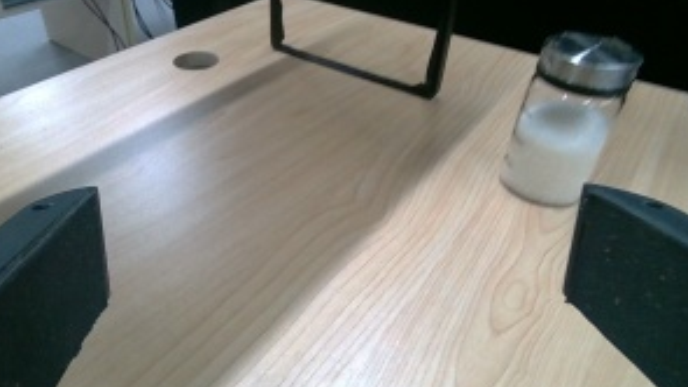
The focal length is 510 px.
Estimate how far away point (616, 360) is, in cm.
25.9
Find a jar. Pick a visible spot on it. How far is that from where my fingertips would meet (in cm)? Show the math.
Where the fingertips would meet: pixel (323, 208), depth ≈ 11.4 cm
Jar: pixel (586, 64), depth ≈ 31.2 cm
Forward = object depth − fingertip depth = 31.2 − 11.4 = 19.8 cm
Right of the fingertips ≈ 18.0 cm
Down from the fingertips ≈ -7.7 cm
Straight-line distance = √(forward² + right² + down²) = √(19.8² + 18.0² + (-7.7)²) = 27.8 cm
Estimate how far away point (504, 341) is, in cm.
27.0
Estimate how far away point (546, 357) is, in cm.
26.2
